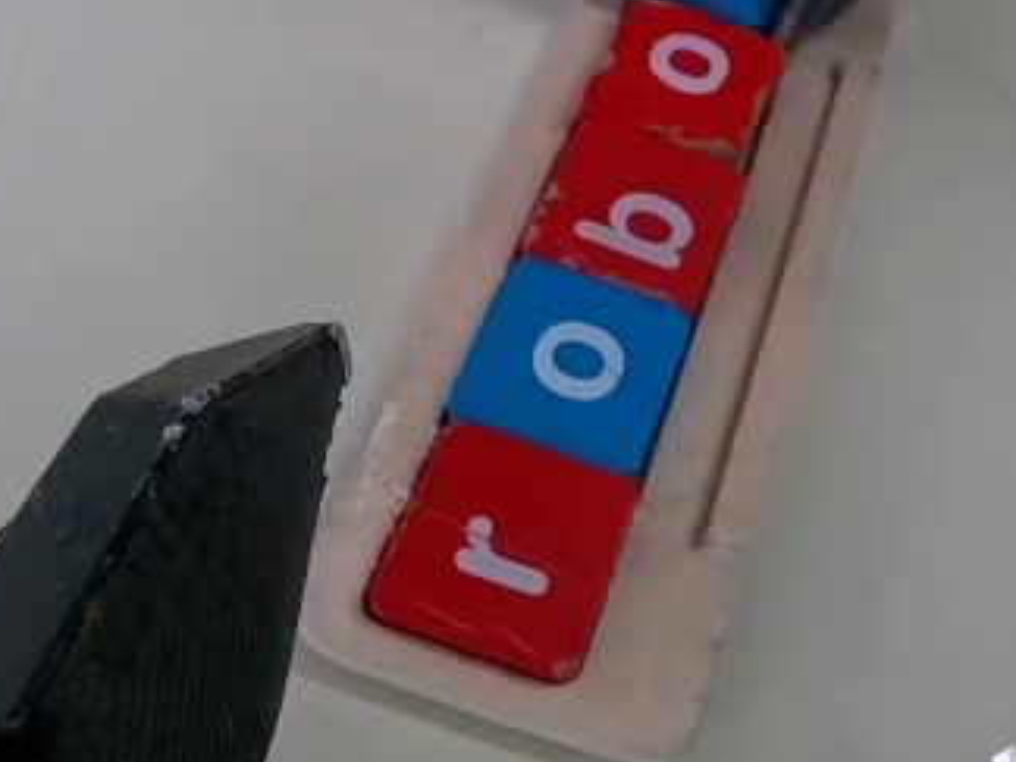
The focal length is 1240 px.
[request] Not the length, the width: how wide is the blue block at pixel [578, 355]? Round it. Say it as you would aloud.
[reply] Three centimetres
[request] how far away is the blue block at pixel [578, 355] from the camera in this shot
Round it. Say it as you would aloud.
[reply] Twenty centimetres
